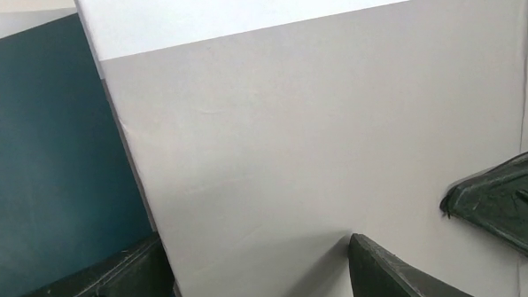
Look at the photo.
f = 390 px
The teal book @ column 19, row 207 is the target; the vertical direction the thick white book @ column 316, row 96 needs to travel in the image is down.
The sideways direction that takes the gripper toward the teal book @ column 19, row 207 is left.
If the robot picked up the thick white book @ column 316, row 96, it would carry it to the teal book @ column 19, row 207 by moving it to the left in the frame.
